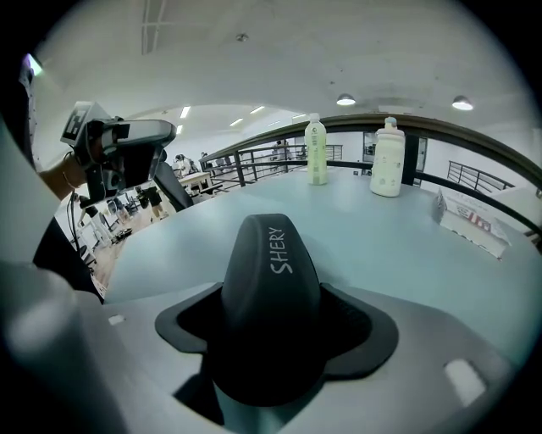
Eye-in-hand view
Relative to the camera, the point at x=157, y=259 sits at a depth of 18.4 cm.
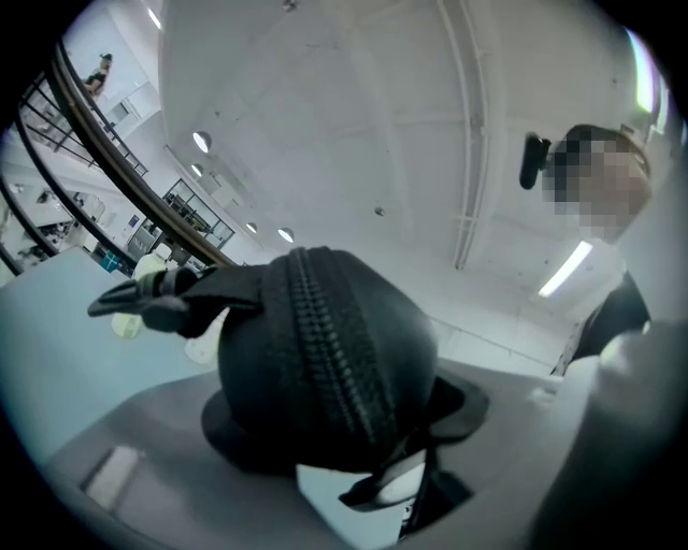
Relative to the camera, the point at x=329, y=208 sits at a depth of 434.8 cm.
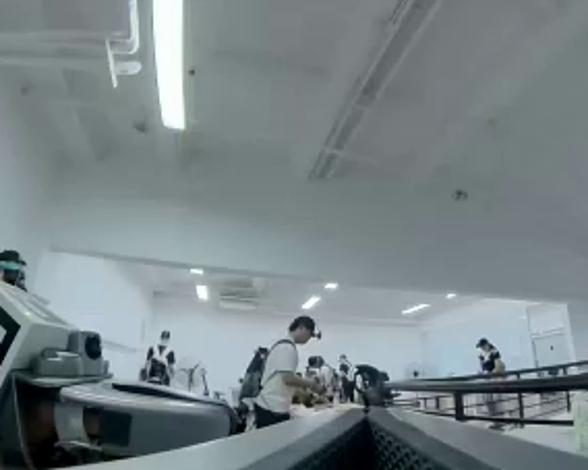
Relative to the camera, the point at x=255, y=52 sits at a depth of 253.3 cm.
